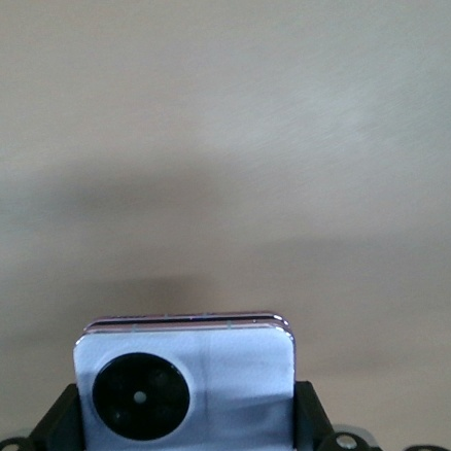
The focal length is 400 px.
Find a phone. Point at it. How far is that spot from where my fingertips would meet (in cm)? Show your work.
Where the fingertips would meet: at (190, 393), depth ≈ 16.4 cm
Phone: at (187, 395), depth ≈ 12.6 cm
Forward = object depth - fingertip depth = 12.6 - 16.4 = -3.8 cm
Right of the fingertips ≈ 0.2 cm
Down from the fingertips ≈ -1.3 cm
Total distance = √(forward² + right² + down²) = √((-3.8)² + 0.2² + (-1.3)²) = 4.0 cm
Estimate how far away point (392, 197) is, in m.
0.220
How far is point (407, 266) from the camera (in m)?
0.228
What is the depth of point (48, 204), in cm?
22.4
